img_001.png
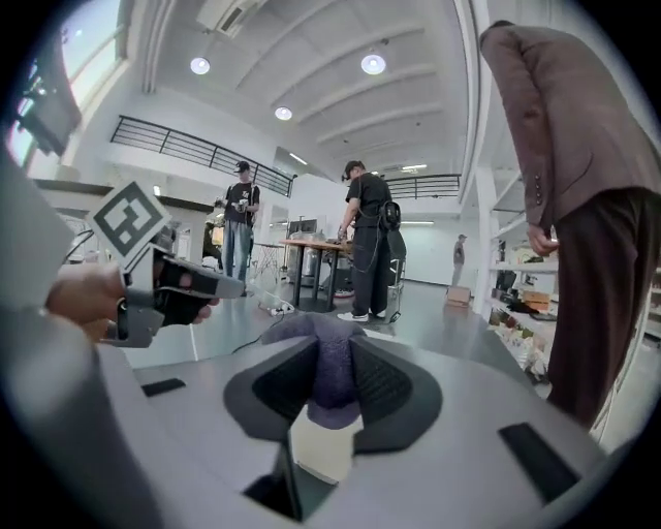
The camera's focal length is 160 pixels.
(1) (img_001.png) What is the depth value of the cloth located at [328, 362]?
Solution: Approx. 0.3 ft
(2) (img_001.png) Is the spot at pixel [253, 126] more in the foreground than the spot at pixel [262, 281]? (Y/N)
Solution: N
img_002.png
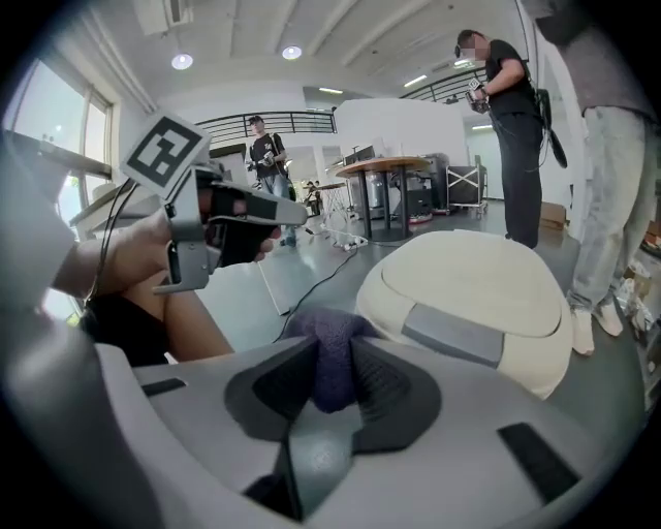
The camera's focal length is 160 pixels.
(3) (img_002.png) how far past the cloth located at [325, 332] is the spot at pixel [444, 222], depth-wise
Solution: Approx. 5.6 ft
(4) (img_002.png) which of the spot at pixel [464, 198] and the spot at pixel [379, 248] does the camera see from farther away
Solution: The spot at pixel [464, 198]
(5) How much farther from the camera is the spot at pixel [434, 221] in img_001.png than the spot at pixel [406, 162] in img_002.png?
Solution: 12.1 ft
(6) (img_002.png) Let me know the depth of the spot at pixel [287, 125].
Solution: Approx. 13.2 ft
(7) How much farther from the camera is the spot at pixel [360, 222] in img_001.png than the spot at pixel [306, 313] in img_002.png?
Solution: 4.3 ft
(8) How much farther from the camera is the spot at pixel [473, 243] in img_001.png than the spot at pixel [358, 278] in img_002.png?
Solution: 10.1 ft
